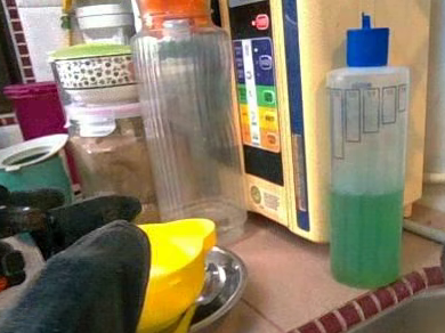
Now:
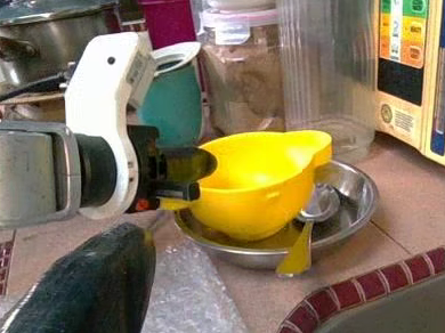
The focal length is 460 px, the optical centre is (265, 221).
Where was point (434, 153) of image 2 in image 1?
[300, 229]
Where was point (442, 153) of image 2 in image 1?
[307, 229]
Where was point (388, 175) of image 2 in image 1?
[261, 253]
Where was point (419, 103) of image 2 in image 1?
[281, 183]
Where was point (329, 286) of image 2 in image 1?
out of view
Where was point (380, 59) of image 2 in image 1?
[244, 145]
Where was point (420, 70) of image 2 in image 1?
[278, 153]
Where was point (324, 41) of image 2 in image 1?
[191, 131]
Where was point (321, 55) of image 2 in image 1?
[186, 143]
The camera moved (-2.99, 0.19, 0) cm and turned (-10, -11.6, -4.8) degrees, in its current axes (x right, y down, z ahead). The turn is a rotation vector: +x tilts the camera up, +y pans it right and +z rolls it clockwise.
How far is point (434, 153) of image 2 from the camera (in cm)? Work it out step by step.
In image 1: (300, 229)
Lens distortion: small
With the camera's turn undone = (300, 229) rotated by (10, 11.6, 4.8) degrees = (400, 154)
Disparity in x = 400 − 434 = -34 px
Pixels from centre = 400 − 265 = 135 px
Depth = (focal length × move right − pixels from centre × move ahead) ÷ disparity = (460 × (-2.99) − 135 × 0) ÷ (-34) = (-1375.4 − 0) ÷ (-34) = -1375.4 ÷ (-34) = 40.5 cm
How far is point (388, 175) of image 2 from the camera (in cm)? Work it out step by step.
In image 1: (261, 253)
Lens distortion: small
With the camera's turn undone = (261, 253) rotated by (10, 11.6, 4.8) degrees = (356, 176)
Disparity in x = 356 − 388 = -32 px
Pixels from centre = 356 − 265 = 91 px
Depth = (focal length × move right − pixels from centre × move ahead) ÷ disparity = (460 × (-2.99) − 91 × 0) ÷ (-32) = (-1375.4 − 0) ÷ (-32) = -1375.4 ÷ (-32) = 43.0 cm
